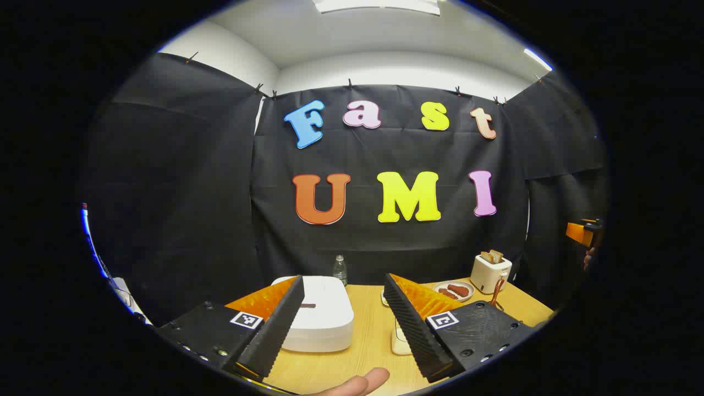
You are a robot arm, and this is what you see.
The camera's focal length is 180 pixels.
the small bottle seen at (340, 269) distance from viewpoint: 68.5 cm
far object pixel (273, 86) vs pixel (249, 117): pixel (273, 86)
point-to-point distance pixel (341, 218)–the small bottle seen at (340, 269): 32.6 cm
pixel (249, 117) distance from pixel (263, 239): 85.3 cm
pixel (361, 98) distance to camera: 95.5 cm
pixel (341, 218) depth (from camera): 92.0 cm
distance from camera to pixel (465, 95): 87.4 cm
